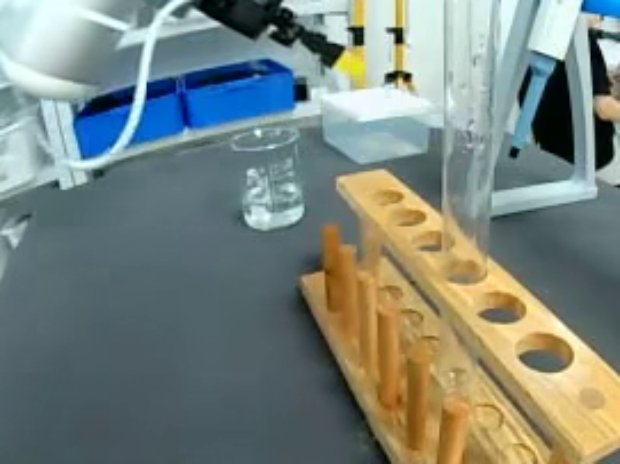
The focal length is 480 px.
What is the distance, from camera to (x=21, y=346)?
0.35 metres

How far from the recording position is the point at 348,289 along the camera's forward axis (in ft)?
0.89

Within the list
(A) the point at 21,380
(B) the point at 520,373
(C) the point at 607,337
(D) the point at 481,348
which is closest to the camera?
(B) the point at 520,373

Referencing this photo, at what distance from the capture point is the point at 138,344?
0.33 meters

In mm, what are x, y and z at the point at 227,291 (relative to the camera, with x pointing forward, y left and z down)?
(375, 65, 45)

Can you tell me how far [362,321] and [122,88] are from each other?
224.9cm

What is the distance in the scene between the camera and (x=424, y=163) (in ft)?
1.88

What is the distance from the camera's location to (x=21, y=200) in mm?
1962

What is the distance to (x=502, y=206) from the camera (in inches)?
17.03

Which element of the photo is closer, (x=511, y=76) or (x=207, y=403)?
(x=207, y=403)

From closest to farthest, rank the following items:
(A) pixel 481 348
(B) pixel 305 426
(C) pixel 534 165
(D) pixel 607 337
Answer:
(A) pixel 481 348 < (B) pixel 305 426 < (D) pixel 607 337 < (C) pixel 534 165

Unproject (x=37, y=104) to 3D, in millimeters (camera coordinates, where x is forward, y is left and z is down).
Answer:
(1738, 1148, -571)

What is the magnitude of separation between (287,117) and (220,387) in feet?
5.43

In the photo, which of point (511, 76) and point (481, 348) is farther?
point (511, 76)

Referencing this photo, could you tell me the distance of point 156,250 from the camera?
45.5 centimetres

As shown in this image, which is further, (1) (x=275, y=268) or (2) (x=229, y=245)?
(2) (x=229, y=245)

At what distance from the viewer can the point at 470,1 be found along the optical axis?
14.5 cm

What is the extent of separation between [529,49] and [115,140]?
1.64m

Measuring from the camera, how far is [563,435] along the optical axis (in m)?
0.12

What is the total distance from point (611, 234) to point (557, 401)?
1.069 feet

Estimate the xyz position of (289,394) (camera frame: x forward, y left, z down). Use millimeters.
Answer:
(270, 14, 93)

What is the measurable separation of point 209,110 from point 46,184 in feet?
2.92

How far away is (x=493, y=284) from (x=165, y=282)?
0.942 ft
